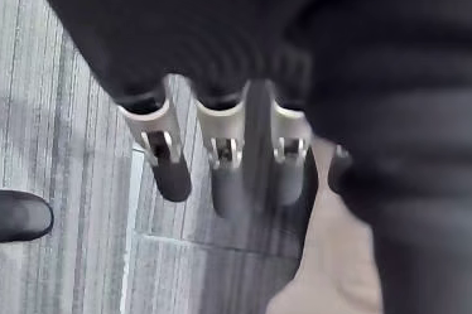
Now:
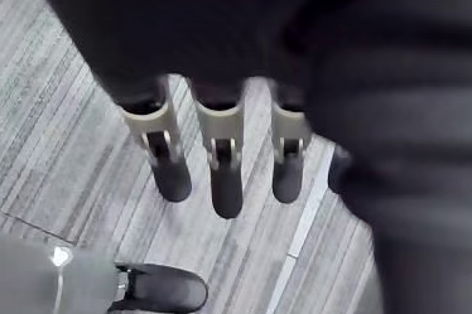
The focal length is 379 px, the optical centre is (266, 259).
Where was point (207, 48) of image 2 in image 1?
on the gripper
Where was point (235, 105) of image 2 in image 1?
on the gripper
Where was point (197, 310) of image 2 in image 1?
[48, 231]
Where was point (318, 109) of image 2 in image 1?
on the gripper
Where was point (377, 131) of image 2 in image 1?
on the gripper
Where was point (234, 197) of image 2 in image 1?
moved
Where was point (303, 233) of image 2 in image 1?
hidden
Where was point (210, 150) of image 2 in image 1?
on the gripper
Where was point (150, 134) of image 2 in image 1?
on the gripper
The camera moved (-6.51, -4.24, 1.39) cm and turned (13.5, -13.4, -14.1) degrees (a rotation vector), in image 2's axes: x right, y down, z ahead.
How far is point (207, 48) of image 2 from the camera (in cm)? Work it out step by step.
In image 1: it moves with the camera, so can't triangulate
Estimated depth: about 7.2 cm
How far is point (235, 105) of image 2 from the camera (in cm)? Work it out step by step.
In image 1: it moves with the camera, so can't triangulate
Estimated depth: about 12.2 cm
